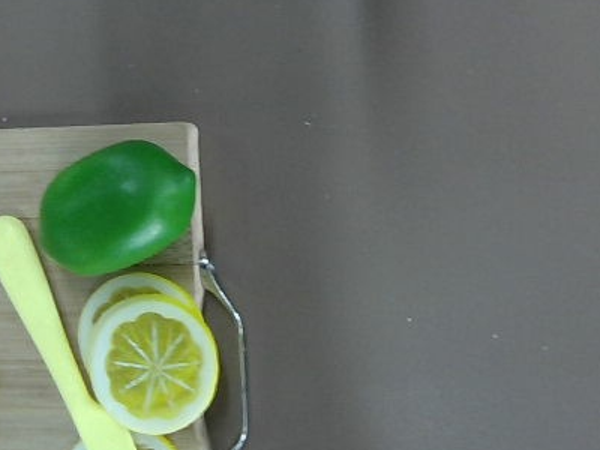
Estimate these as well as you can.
estimated depth of the surface at (449, 74): 12.3 in
more distant: the surface at (74, 378) or the surface at (110, 159): The surface at (74, 378)
range to the surface at (219, 183): 12.8 in
the surface at (285, 153) depth (from camera): 12.7 in
line length the surface at (110, 159) to the surface at (192, 9): 3.6 in
